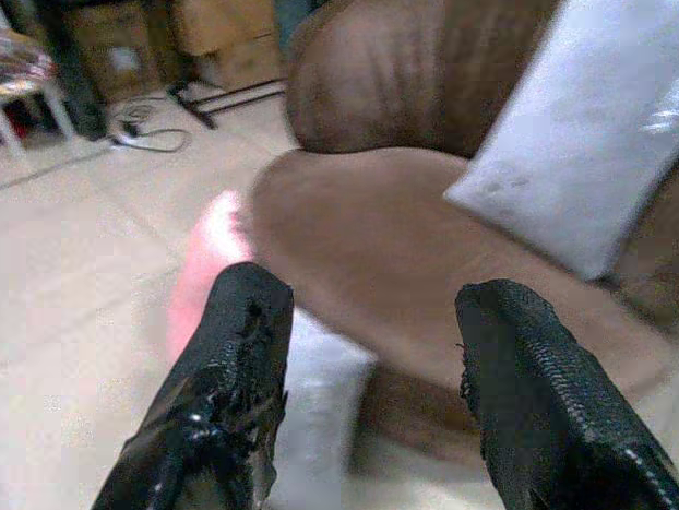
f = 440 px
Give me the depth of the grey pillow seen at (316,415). Approximately 0.587 metres.
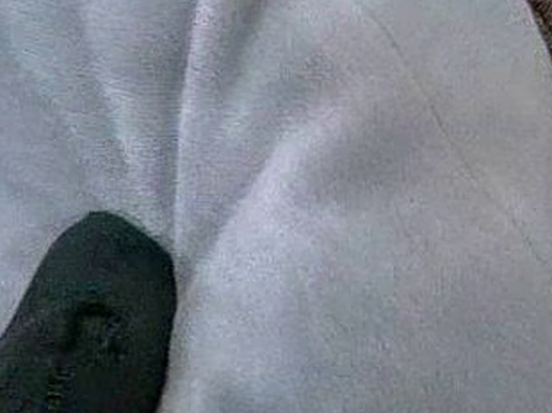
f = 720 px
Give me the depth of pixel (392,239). Approximately 0.076 metres.
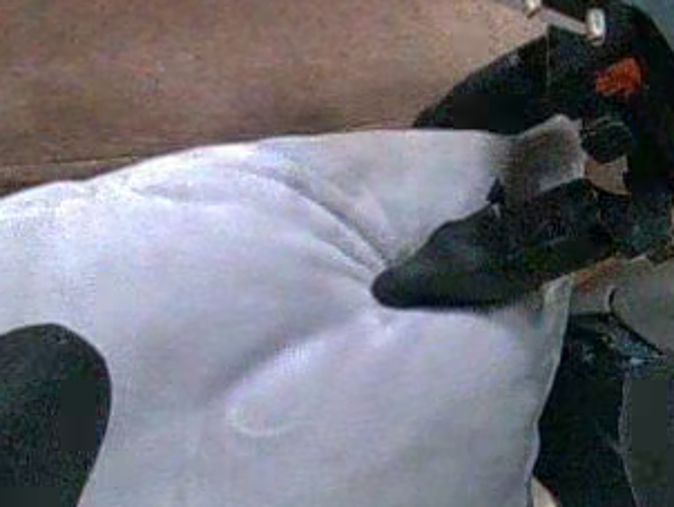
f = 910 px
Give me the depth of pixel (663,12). Approximately 0.231 metres.
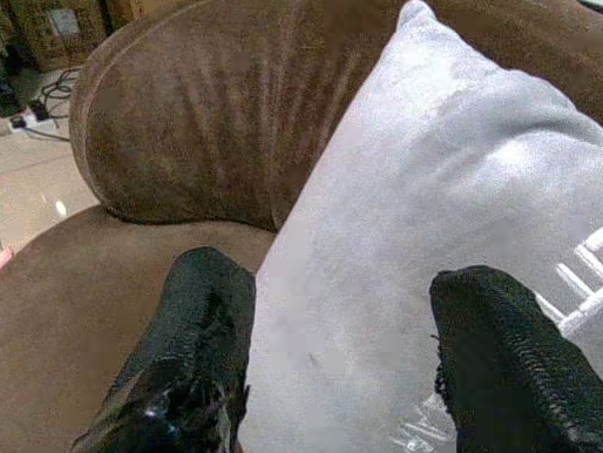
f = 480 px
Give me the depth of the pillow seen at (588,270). Approximately 0.207 metres.
